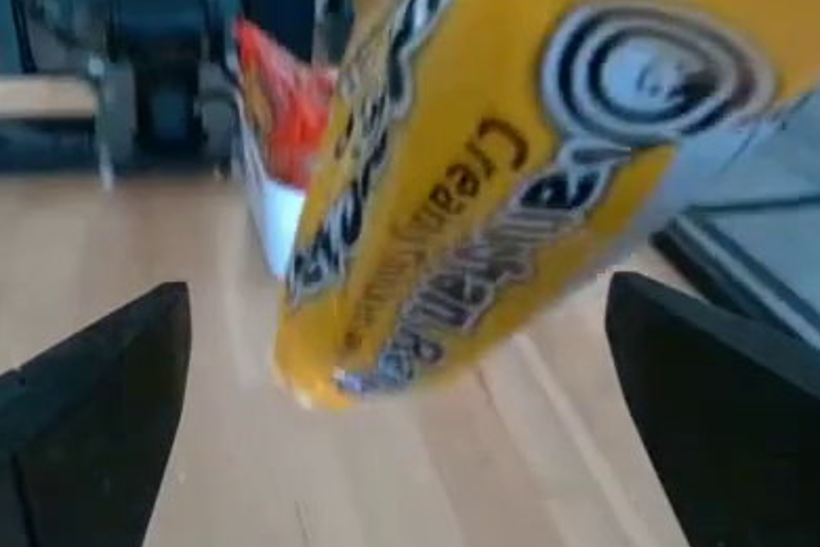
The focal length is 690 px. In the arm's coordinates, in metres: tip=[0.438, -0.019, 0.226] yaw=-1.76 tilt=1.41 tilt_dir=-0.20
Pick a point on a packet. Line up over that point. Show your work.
Packet: pixel (579, 102)
Going straight down, the gripper lands at: (394, 323)
Offset right in the picture ≈ 0.012 m
Offset up in the picture ≈ -0.020 m, ignoring height (the point only appears above the landing spot because of the viewpoint)
Picture right, in the arm's axes = (cos(yaw), sin(yaw)) = (cos(-1.76), sin(-1.76)) = (-0.188, -0.982)
Picture up, in the arm's axes = (-sin(yaw), cos(yaw)) = (0.982, -0.188)
Move = offset right · picture right + offset up · picture up = 0.012 · (-0.188, -0.982) + (-0.020) · (0.982, -0.188) = (-0.022, -0.008) m
Goal = tip + move = (0.438, -0.019) + (-0.022, -0.008) = (0.416, -0.027) m
Length of the move = √((-0.022)² + (-0.008)²) = 0.023 m
Lined up to begin with (within 0.02 m)? 0.023 ≥ 0.02, so no
